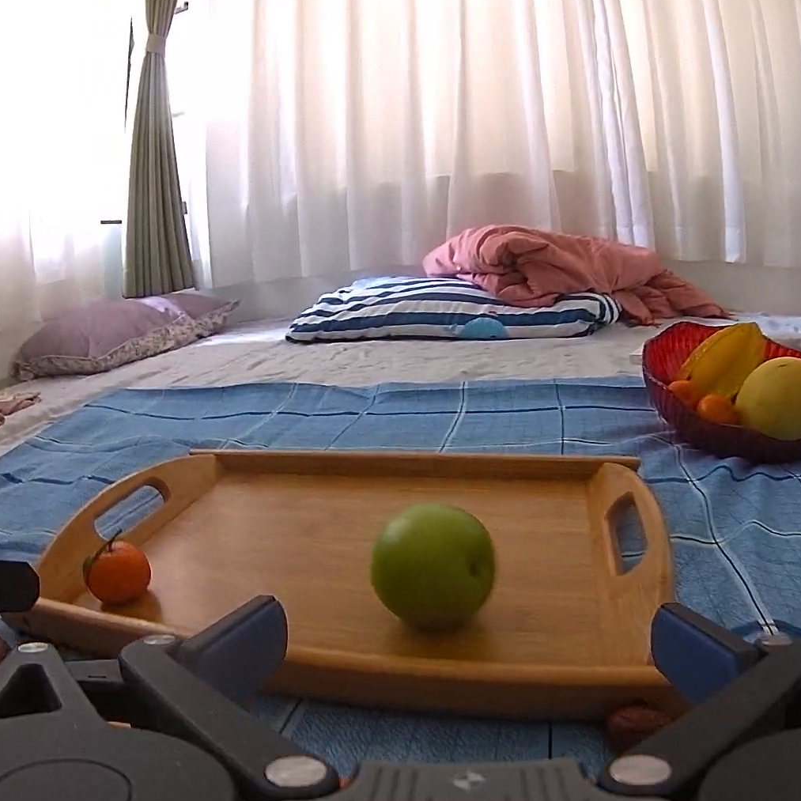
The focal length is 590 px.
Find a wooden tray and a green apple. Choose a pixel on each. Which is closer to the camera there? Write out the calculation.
Wooden tray: pixel (242, 525), depth ≈ 38.5 cm
Green apple: pixel (436, 554), depth ≈ 24.6 cm
Depths: 24.6 < 38.5
Closer to the camera: green apple
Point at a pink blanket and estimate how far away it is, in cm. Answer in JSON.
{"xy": [519, 265], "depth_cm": 118.7}
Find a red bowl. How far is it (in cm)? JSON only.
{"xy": [668, 350], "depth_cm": 60.1}
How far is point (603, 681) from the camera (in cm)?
20.9
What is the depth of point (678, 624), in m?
0.111
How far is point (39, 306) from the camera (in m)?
1.228
